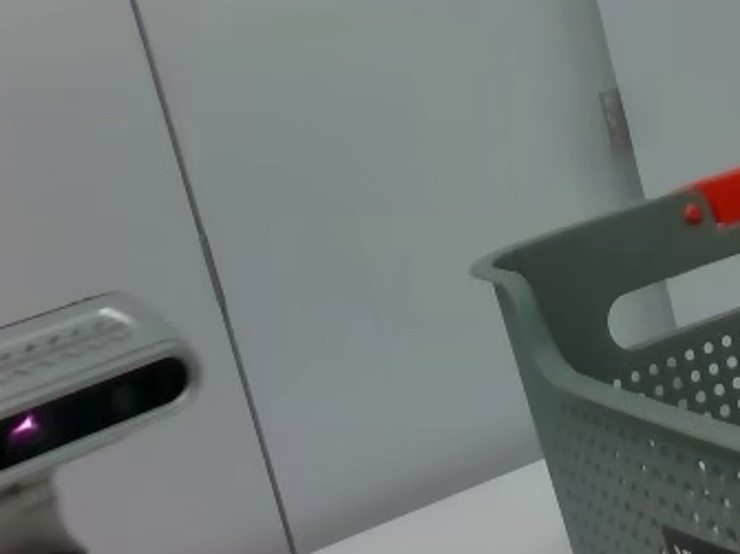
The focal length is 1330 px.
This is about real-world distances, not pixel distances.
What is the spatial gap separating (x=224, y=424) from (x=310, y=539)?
0.10m

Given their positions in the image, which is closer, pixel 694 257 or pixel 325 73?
pixel 694 257

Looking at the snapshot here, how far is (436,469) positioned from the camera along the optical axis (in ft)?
3.02

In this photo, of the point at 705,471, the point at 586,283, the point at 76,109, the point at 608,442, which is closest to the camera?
the point at 705,471

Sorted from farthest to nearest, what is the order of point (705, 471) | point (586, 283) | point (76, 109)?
point (76, 109) → point (586, 283) → point (705, 471)

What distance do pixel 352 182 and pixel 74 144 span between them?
180mm

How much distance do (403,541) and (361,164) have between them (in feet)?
0.80

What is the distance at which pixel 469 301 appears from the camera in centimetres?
91.5

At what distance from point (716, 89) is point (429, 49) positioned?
0.636ft

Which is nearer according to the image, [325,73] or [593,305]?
[593,305]

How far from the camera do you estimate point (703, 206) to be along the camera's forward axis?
623mm

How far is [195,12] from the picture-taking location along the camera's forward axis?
84.2cm

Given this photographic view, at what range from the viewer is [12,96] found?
0.82m

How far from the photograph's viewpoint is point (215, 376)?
34.30 inches

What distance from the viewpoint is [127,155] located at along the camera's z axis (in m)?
0.84

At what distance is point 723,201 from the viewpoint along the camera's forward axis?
0.62 metres

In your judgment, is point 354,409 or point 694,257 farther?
point 354,409

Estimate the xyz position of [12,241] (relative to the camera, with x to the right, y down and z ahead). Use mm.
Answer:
(-217, -22, 826)

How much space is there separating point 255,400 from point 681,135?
32.7 centimetres

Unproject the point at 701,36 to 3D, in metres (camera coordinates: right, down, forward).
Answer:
(0.203, -0.148, 0.808)

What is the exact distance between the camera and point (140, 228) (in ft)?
2.78

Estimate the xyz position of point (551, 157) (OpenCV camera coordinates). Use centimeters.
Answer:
(12.6, -8.3, 92.0)

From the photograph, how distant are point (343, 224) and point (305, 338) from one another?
0.261ft
